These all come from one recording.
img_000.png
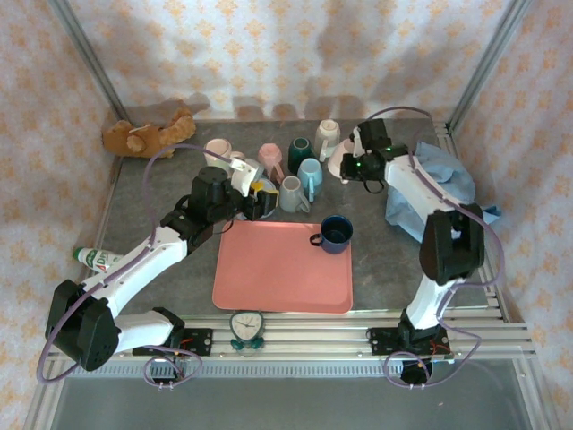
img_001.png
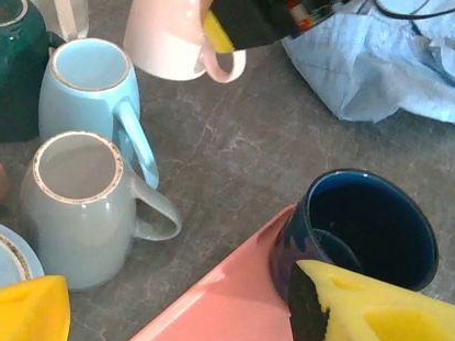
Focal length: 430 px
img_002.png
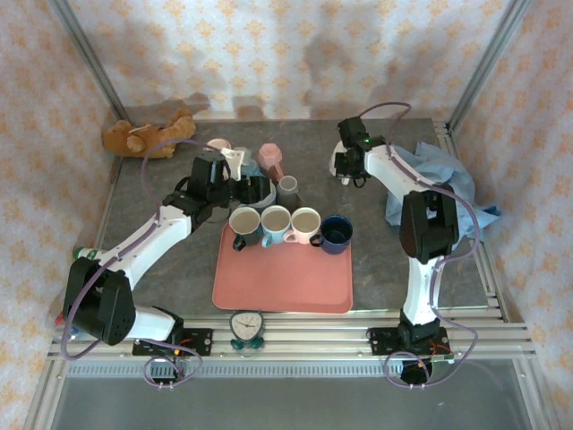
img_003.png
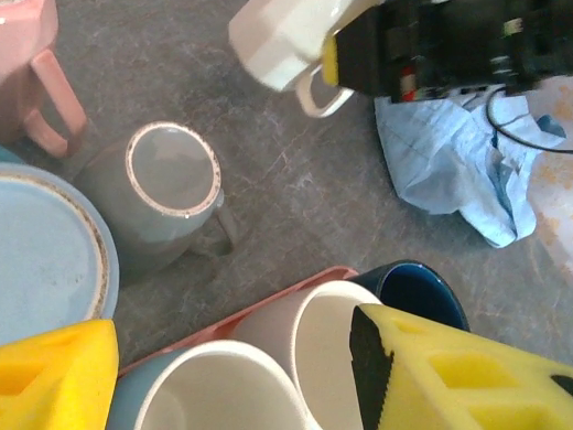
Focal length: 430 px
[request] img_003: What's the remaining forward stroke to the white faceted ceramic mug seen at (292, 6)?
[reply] 26.3 cm.
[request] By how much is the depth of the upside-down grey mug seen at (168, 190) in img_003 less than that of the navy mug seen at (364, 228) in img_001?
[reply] 11.3 cm.
